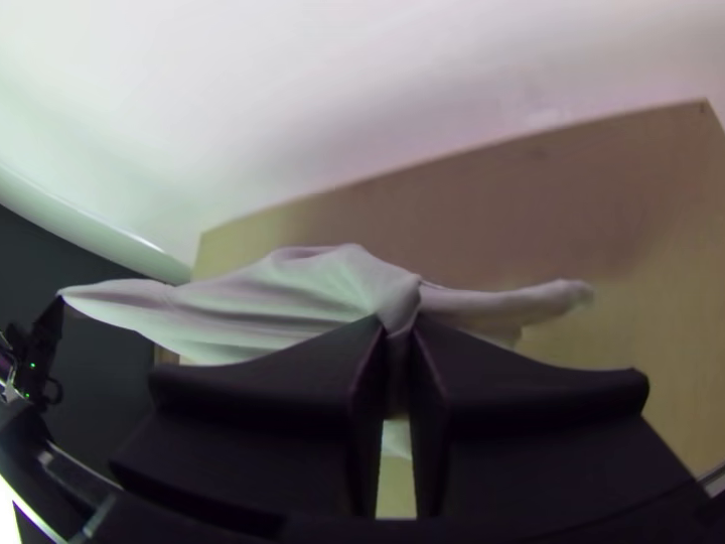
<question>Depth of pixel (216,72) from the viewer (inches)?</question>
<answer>16 in</answer>
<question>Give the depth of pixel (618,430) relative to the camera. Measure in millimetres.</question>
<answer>35 mm</answer>
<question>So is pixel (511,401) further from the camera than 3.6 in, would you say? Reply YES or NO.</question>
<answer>NO</answer>
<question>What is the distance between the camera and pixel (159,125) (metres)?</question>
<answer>0.51 m</answer>
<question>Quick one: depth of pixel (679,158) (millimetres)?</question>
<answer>299 mm</answer>
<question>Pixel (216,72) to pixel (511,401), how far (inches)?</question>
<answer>21 in</answer>
